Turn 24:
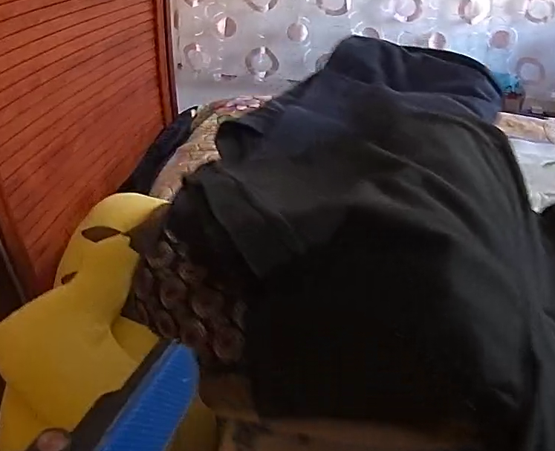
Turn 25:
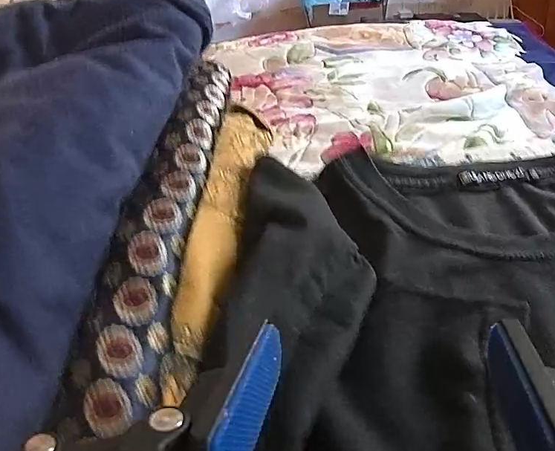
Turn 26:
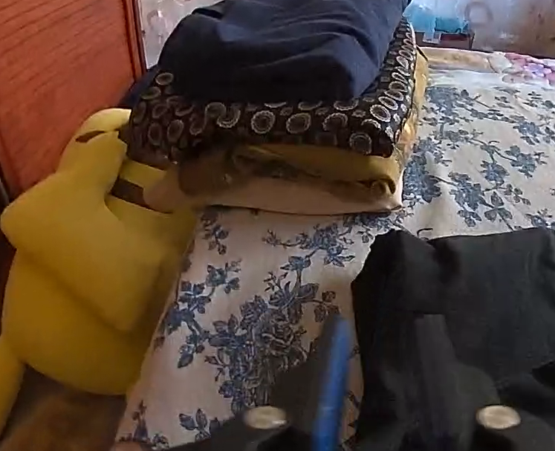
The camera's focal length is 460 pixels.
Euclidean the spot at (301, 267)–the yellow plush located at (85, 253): 24 cm
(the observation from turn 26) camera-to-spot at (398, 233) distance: 24 cm
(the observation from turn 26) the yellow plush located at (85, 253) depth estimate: 40 cm
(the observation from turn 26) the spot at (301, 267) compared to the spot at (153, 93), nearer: The spot at (301, 267)
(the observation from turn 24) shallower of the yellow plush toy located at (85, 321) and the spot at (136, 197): The yellow plush toy located at (85, 321)
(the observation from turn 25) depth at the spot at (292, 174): 24 cm
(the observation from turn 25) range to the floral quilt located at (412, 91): 93 cm
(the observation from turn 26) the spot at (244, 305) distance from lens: 25 cm
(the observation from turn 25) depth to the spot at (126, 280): 16 cm
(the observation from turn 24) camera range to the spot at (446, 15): 176 cm
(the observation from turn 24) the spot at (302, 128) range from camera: 26 cm
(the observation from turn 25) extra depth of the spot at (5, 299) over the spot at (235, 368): 2 cm
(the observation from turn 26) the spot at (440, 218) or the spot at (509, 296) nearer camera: The spot at (509, 296)
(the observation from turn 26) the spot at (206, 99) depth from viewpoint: 32 cm
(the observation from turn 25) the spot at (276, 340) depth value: 12 cm
